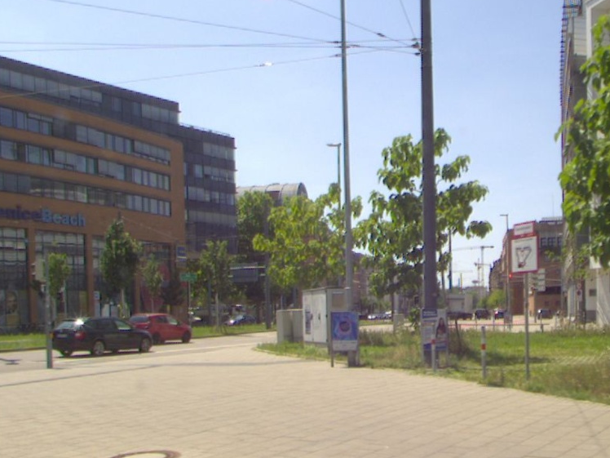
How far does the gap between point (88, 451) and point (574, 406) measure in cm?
621

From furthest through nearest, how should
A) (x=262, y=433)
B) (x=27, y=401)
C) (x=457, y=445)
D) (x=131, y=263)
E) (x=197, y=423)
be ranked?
(x=131, y=263) > (x=27, y=401) > (x=197, y=423) > (x=262, y=433) > (x=457, y=445)

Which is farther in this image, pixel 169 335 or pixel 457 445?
pixel 169 335

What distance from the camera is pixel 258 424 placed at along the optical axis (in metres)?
10.2

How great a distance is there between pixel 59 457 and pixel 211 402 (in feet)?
13.2

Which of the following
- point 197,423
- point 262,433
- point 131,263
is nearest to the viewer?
point 262,433

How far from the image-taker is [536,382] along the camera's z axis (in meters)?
12.7

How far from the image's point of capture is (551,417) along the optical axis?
9.49 meters

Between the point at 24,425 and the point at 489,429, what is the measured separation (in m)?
6.32

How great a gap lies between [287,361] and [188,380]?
499 centimetres

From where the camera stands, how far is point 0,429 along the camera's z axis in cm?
1086

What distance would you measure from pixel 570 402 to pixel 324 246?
61.3 feet

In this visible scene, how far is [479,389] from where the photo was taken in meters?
12.7

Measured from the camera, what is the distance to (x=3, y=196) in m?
84.4

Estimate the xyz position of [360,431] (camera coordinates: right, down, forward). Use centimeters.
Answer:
(66, 229, 922)

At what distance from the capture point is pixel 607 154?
1259 cm

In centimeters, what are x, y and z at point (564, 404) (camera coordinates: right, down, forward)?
(360, 231, 1063)

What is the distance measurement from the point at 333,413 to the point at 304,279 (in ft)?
60.5

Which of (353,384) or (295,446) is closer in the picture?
(295,446)

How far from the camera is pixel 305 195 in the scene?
3169 cm

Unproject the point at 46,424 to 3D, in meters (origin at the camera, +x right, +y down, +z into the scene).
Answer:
(-3.48, 2.56, 11.07)

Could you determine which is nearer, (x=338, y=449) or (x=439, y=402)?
(x=338, y=449)

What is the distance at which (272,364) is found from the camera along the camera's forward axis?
20.7 metres
